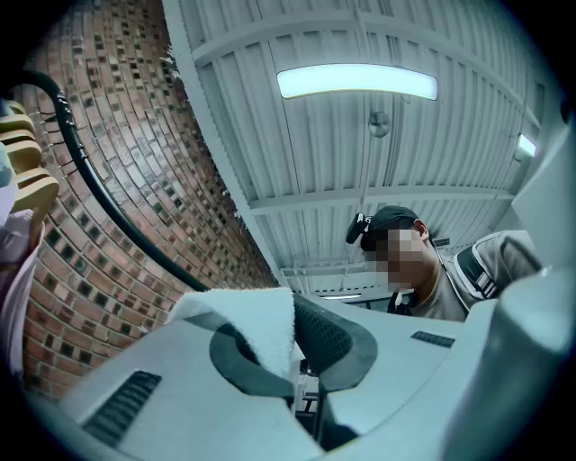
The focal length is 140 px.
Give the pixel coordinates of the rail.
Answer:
(108, 203)

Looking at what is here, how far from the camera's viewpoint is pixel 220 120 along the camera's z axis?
3.544 ft

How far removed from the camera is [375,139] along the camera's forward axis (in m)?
1.09

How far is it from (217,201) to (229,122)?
0.85 meters

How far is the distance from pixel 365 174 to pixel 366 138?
0.41 m

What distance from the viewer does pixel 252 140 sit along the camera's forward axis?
1235 millimetres

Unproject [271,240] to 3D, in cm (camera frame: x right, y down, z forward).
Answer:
(-25.9, 21.2, 234.6)

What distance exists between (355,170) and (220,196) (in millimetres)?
1421

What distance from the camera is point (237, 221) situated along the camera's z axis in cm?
129.2

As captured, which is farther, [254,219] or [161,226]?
[254,219]

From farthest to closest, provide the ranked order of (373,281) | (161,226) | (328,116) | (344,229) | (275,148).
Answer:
(373,281)
(344,229)
(275,148)
(328,116)
(161,226)

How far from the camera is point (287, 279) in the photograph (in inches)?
123.64

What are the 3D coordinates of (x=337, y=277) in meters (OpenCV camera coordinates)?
(1.265, 1.204, 3.107)

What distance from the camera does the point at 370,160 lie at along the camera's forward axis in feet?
4.05

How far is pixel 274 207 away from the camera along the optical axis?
1604mm

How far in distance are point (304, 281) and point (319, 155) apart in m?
2.57

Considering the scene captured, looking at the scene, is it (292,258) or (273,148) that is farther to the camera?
(292,258)

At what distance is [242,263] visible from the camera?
131.4 centimetres
